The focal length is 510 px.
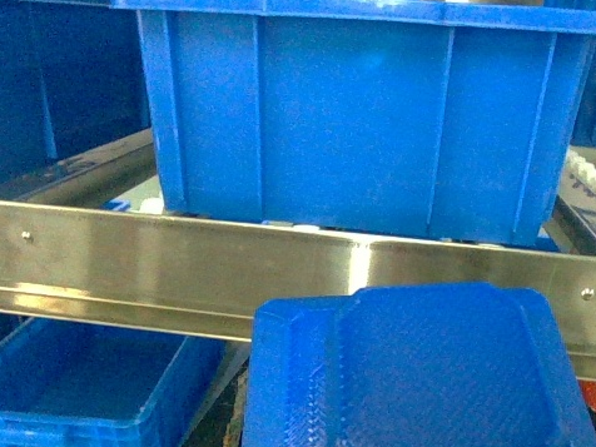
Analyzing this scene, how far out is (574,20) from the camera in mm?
311

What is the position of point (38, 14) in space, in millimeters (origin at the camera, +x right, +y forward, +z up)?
(-235, 501, 190)

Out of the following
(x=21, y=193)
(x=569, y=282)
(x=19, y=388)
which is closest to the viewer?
(x=569, y=282)

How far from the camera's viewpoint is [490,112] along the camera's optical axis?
34.7 centimetres

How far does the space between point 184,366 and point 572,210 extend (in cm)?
67.3

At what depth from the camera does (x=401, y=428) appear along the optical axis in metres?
0.059

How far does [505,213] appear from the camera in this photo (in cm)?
37.1

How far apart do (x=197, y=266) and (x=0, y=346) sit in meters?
0.666

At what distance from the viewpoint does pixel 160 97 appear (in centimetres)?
39.7

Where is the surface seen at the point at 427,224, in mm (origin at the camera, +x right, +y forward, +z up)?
(100, 384, -1)

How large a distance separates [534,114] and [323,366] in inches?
13.08

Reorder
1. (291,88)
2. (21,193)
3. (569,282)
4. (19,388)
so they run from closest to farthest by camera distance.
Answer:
(569,282) < (291,88) < (21,193) < (19,388)

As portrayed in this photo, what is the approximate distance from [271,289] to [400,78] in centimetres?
17.1

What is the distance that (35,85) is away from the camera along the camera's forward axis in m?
0.492

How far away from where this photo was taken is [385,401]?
0.061m

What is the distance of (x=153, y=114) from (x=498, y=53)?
0.253m

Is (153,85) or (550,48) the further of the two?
(153,85)

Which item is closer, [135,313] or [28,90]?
[135,313]

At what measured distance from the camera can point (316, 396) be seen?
0.064 m

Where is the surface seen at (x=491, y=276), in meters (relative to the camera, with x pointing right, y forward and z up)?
(0.124, 0.314, -0.034)

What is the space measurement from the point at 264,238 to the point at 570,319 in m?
0.215

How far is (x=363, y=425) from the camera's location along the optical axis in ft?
0.196

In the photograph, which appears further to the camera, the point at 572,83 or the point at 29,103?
the point at 29,103
